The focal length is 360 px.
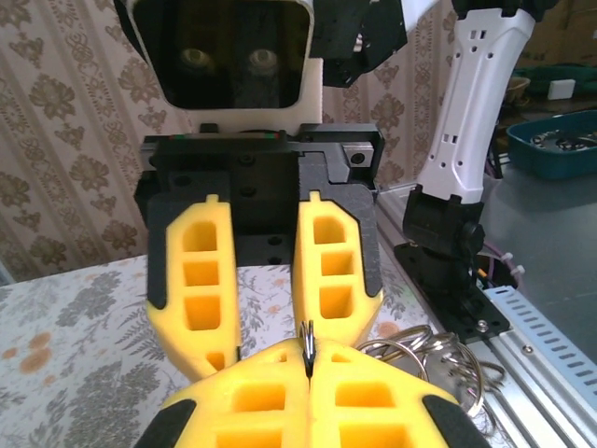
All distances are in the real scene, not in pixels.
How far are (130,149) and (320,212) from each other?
0.619 m

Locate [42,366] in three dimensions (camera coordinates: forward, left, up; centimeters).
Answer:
(48.9, 35.3, -19.3)

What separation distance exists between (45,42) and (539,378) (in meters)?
0.787

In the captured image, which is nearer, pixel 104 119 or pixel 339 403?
pixel 339 403

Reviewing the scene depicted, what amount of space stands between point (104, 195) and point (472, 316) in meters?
0.646

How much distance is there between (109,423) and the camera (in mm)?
404

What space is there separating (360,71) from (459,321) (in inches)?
13.63

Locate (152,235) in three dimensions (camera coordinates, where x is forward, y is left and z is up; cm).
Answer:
(11.3, 4.7, -0.3)

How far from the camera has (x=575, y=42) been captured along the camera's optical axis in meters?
1.400

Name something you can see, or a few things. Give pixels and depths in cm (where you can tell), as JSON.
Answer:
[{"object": "teal tray", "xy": [550, 140], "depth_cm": 76.7}, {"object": "thin metal keyring", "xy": [308, 344]}]

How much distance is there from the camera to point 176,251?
0.112 meters

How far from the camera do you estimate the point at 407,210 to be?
447 mm

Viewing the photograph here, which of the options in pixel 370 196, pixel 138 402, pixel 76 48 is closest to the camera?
pixel 370 196

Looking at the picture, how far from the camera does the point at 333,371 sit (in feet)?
0.240

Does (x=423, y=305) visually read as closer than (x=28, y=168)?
Yes

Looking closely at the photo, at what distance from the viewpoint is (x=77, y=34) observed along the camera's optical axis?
543 mm

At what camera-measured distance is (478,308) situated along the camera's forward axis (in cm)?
45.2

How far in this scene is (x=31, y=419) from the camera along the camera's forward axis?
423 millimetres
